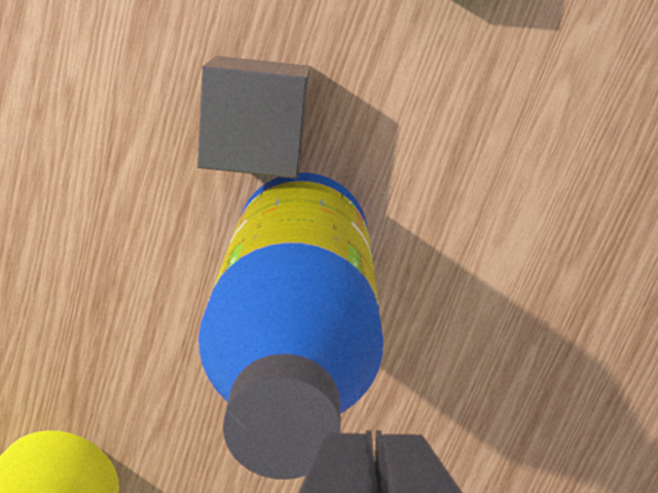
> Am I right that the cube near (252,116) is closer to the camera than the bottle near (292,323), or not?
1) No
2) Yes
1
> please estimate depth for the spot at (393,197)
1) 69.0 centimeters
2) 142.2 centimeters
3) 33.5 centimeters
3
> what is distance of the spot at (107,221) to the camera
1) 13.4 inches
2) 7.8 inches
1
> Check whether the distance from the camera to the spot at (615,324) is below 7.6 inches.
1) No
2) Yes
1
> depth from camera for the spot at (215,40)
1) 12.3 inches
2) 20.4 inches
1
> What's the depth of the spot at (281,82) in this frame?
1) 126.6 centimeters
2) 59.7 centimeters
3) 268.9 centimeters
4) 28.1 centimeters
4
